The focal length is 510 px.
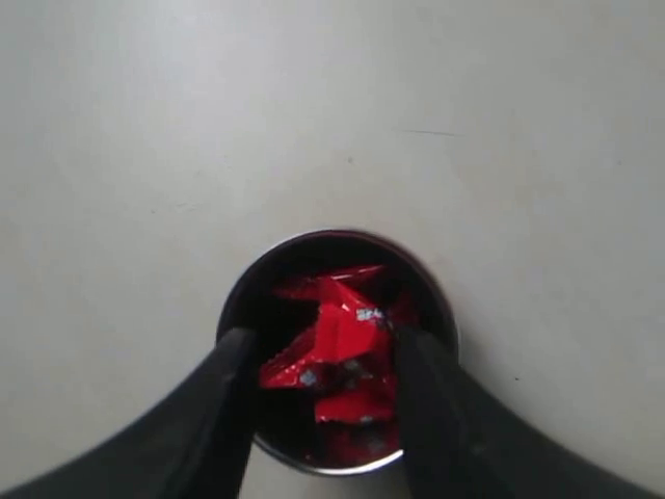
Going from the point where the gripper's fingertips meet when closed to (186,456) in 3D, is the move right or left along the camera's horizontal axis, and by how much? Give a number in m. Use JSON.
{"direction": "left", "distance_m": 0.018}

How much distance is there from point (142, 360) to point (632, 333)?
0.201m

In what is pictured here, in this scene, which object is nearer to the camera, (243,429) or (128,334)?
(243,429)

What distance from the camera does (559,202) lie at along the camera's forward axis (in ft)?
0.691

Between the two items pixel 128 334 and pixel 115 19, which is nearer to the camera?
pixel 128 334

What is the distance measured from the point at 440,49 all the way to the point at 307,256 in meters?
0.125

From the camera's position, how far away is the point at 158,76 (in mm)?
242

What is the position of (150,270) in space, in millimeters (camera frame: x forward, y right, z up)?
(230, -81, -19)

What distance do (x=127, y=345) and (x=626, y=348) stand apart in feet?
0.674

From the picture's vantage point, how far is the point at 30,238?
239 mm

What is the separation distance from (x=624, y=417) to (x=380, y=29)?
188mm

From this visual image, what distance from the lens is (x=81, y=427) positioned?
0.224m

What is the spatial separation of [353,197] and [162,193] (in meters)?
0.087

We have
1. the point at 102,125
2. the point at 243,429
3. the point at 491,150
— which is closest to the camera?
the point at 243,429

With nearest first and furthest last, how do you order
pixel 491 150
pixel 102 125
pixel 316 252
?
pixel 316 252 < pixel 491 150 < pixel 102 125

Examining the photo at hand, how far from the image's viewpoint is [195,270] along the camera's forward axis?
0.227 metres

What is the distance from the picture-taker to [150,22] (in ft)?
0.810

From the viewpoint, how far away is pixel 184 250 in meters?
0.229

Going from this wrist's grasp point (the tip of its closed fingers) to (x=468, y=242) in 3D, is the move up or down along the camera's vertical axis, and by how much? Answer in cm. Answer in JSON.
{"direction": "up", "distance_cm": 2.5}

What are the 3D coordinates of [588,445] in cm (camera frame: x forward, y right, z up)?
(19.8, 9.8, -8.3)

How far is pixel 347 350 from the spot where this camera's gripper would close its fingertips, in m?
0.018

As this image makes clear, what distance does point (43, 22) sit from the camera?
255mm

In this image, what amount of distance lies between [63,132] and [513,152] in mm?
206

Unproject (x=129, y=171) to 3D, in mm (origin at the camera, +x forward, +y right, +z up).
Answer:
(238, -93, 26)

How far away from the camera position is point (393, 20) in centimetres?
23.1

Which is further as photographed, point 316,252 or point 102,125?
point 102,125

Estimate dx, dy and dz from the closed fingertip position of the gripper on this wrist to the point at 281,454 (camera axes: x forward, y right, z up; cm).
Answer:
(1.7, -1.3, -2.9)
